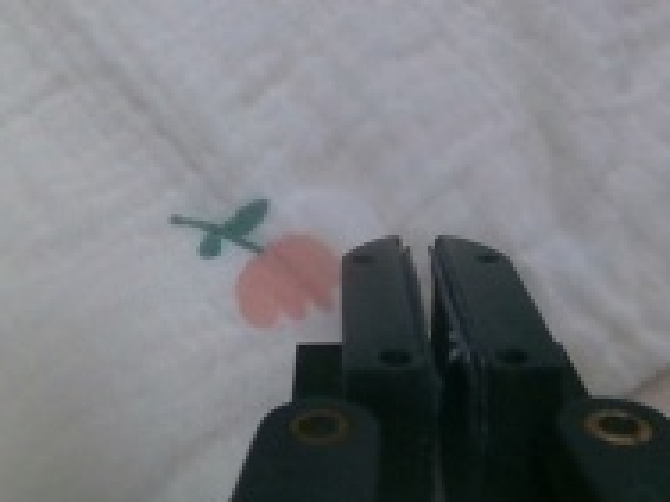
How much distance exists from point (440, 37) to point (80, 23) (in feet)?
0.265

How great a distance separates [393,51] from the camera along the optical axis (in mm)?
148

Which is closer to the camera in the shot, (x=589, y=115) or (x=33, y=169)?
(x=589, y=115)

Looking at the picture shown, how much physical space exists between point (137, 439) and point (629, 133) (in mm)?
85

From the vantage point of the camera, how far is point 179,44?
16.4cm

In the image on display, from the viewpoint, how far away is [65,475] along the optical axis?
0.379 feet

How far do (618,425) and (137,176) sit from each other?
10.5cm

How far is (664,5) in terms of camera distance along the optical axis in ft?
0.409

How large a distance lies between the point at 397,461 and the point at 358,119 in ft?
0.255

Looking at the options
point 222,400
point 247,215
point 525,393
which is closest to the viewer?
point 525,393

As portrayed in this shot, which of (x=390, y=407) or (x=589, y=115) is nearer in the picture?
(x=390, y=407)

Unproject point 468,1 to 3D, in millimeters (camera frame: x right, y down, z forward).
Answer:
(26, -48, 148)

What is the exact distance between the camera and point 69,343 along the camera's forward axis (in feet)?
0.421

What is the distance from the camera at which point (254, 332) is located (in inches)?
4.80

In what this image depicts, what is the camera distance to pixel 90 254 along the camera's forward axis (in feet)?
0.457

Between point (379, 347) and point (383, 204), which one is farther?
point (383, 204)

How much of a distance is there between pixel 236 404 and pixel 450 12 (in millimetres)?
85

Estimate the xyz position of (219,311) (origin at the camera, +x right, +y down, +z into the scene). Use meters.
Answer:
(-0.019, 0.010, 0.126)

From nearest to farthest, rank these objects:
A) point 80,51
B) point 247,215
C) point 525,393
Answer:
point 525,393, point 247,215, point 80,51

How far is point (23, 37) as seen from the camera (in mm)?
172

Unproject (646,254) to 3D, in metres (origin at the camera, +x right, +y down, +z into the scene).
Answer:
(0.039, 0.000, 0.097)

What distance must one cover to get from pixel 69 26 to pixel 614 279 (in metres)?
0.130

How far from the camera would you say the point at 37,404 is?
4.88 inches
